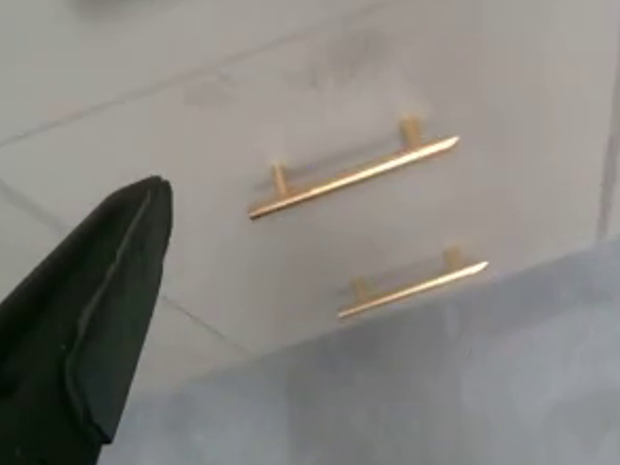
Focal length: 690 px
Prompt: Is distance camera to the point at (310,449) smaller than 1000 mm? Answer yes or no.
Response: Yes.

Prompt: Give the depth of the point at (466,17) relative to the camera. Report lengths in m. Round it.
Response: 0.37 m or so.

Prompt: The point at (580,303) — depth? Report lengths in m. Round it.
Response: Estimated at 0.79 m.

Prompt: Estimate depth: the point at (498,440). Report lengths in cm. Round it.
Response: I'd say 77 cm.

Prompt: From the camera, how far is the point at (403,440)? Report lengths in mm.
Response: I'd estimate 806 mm.

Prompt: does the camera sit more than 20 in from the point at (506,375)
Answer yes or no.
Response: Yes.

